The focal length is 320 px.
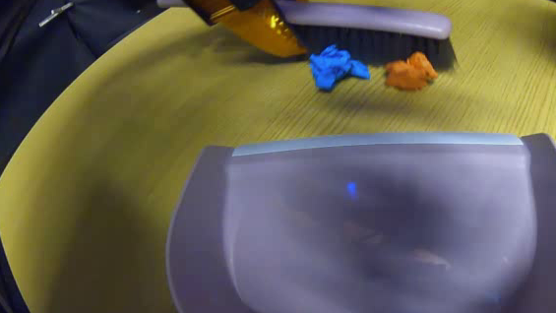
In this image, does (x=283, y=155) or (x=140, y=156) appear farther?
(x=140, y=156)

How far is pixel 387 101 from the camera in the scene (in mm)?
216

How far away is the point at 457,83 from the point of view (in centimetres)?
21.1

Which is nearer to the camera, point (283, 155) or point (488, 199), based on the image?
point (488, 199)

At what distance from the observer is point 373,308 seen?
130mm

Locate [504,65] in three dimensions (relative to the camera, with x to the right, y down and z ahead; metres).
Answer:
(0.177, -0.105, 0.212)

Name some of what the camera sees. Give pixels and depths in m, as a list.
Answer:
- blue wad [337,66]: 0.236 m
- lilac plastic dustpan [379,255]: 0.144 m

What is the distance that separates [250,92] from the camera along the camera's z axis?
26.7 cm

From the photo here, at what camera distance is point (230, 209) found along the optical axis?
186 mm

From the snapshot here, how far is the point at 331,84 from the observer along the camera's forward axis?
236 millimetres

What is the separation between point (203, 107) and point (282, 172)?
0.437 feet

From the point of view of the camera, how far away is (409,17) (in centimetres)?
19.8

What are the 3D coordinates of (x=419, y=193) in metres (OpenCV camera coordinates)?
(0.073, 0.020, 0.151)

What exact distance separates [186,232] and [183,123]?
14.4cm

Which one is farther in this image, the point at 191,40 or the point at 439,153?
the point at 191,40

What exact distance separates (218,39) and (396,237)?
323mm

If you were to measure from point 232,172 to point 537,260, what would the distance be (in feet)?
0.603

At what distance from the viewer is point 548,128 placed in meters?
0.166
